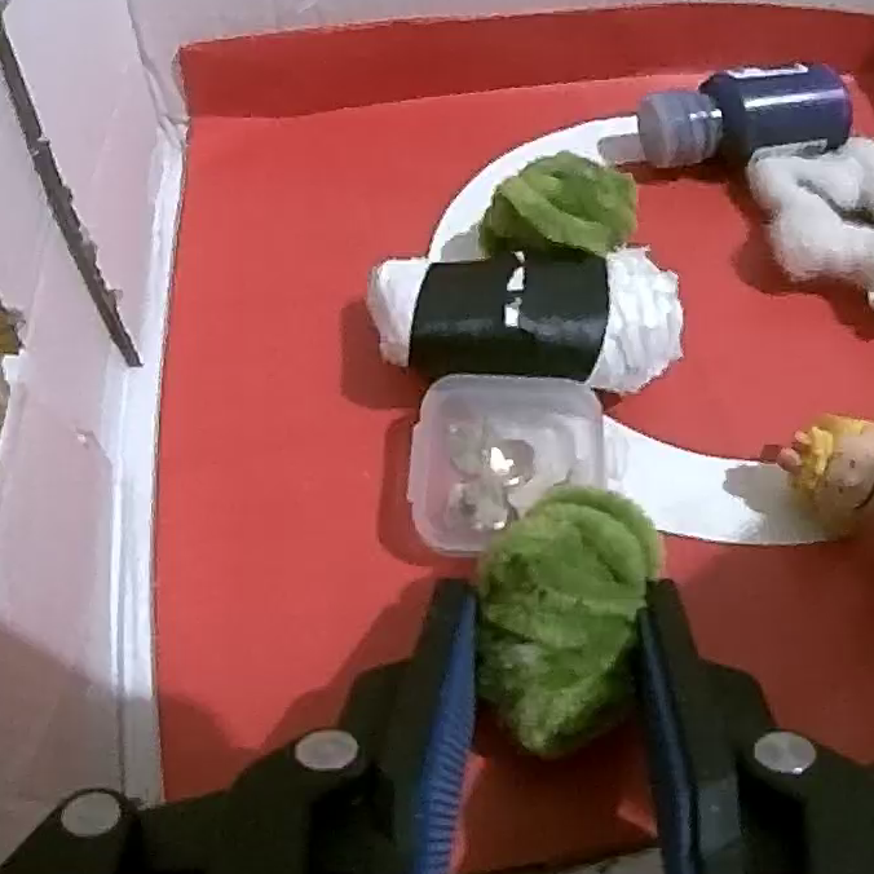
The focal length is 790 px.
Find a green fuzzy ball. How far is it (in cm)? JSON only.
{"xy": [570, 203], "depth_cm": 15.8}
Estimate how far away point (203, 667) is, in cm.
12.1
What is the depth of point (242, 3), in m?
0.174
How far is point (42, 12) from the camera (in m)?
0.111
